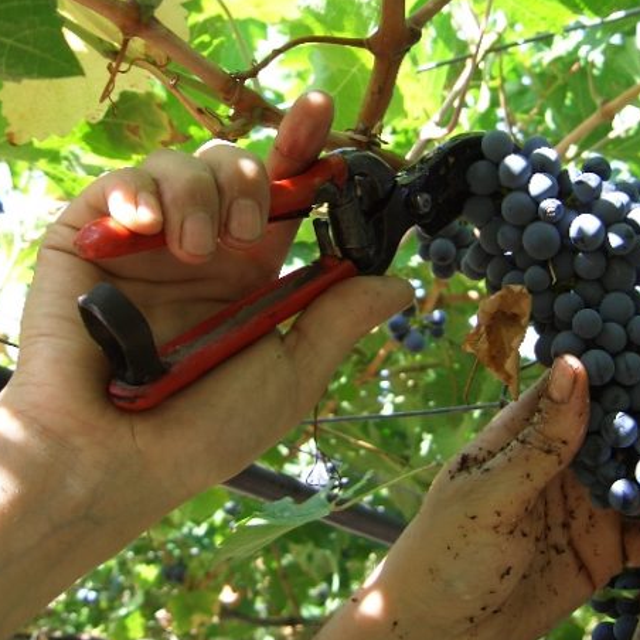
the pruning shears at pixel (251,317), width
5.6 cm

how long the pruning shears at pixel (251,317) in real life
18.7 cm

